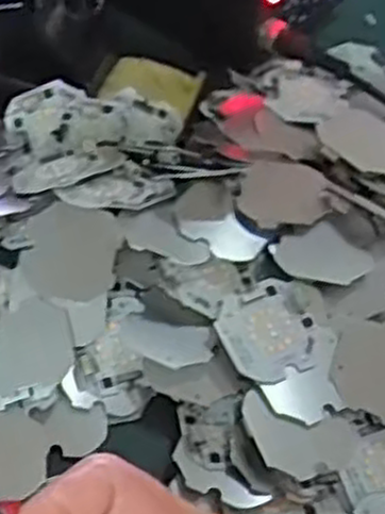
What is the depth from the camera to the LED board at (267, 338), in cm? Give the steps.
Edge pixels: (216, 332), (332, 332)
Real span parallel to the image plane ≈ 5.5 cm
Span in the image = 332 - 216 = 116 px
Focal length ≈ 830 px
Distance from the camera = focal length × real span / span in the image = 830 × 5.5 / 116 = 39.4 cm
